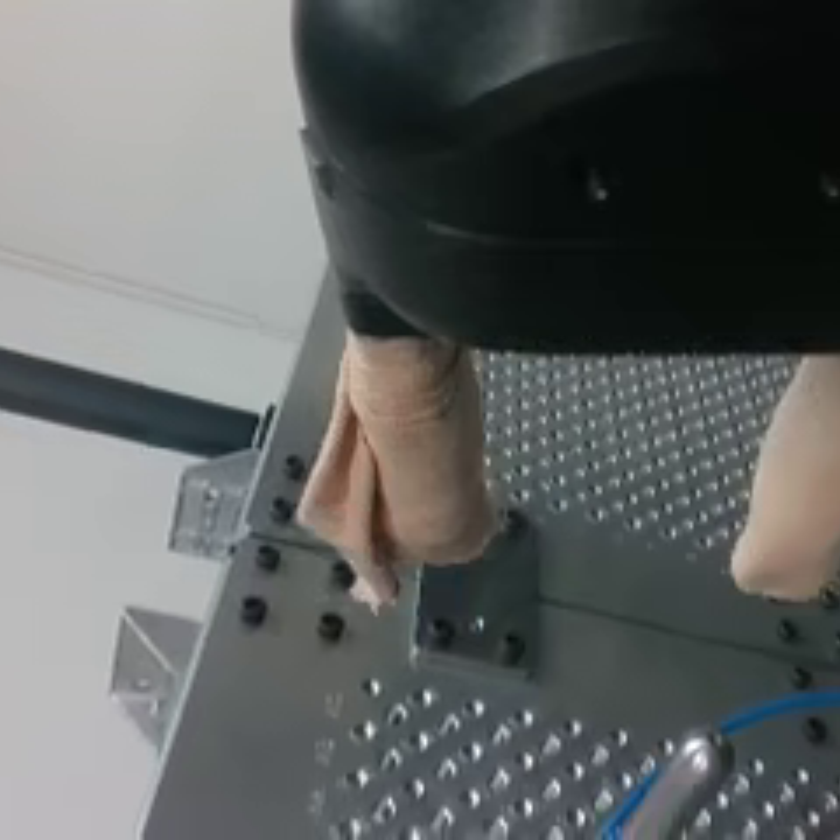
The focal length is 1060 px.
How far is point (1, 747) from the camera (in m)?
1.083
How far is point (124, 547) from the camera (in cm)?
132.6
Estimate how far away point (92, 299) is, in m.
1.641
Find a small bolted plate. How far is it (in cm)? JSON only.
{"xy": [481, 621], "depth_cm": 43.9}
